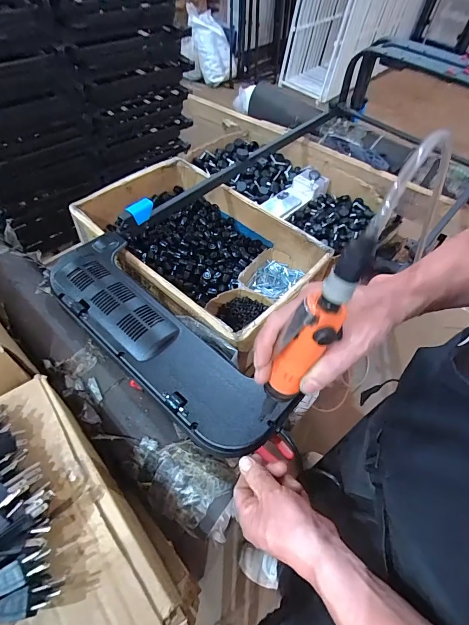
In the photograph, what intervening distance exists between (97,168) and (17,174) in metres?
0.35

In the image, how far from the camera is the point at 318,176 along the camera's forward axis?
1076mm

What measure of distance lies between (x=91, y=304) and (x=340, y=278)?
17.61 inches

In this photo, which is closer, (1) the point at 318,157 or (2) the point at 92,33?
(1) the point at 318,157

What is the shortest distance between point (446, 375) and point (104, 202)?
839 millimetres

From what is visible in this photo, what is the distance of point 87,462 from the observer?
1.391 ft

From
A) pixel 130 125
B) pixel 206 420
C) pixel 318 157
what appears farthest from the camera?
pixel 130 125

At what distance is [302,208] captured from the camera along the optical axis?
3.426 feet

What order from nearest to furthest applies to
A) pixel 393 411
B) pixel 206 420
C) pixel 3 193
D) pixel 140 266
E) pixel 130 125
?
pixel 393 411 < pixel 206 420 < pixel 140 266 < pixel 3 193 < pixel 130 125

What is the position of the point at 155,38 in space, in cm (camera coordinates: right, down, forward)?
(-38.6, -134.5, 169.1)

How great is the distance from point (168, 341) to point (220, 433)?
16.4cm

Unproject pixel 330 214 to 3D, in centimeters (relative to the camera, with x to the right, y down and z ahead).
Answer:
(28.5, -29.1, 102.7)

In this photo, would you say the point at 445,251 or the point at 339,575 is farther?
the point at 445,251

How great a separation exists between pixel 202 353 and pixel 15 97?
1383 mm

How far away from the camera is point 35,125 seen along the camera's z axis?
142.2cm

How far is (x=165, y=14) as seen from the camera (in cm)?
152.0

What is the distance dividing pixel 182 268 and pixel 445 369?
2.400ft

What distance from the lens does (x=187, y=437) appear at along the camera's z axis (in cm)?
50.6

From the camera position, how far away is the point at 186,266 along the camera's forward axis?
91.1cm

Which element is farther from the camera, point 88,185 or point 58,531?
point 88,185

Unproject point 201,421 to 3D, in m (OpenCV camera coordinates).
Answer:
(-0.047, 0.153, 0.482)

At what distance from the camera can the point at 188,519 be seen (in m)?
0.46

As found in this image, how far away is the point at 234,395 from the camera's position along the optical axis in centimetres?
50.5
